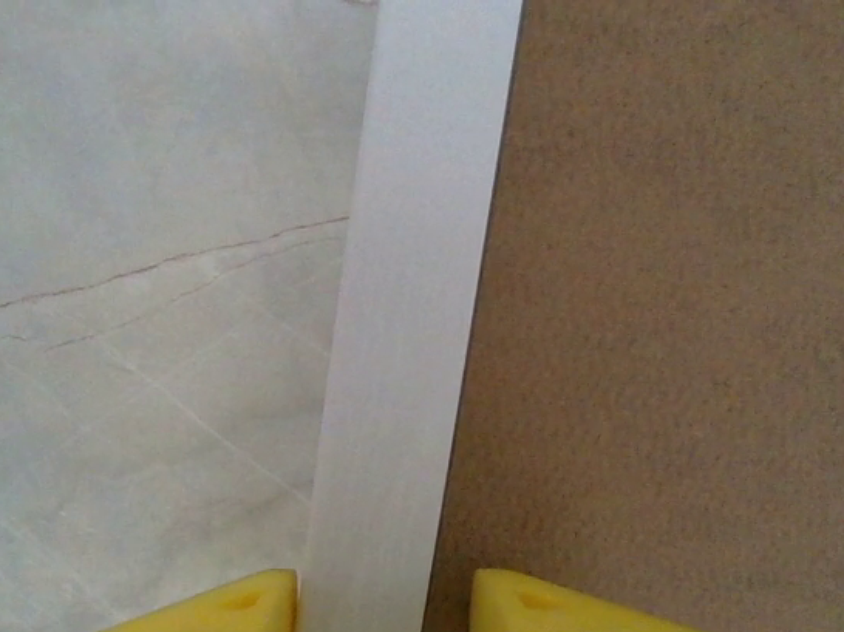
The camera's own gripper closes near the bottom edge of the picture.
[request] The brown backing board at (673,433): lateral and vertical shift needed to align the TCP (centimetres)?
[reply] right 5.4 cm / up 1.2 cm
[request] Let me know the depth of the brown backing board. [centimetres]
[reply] about 11.3 cm
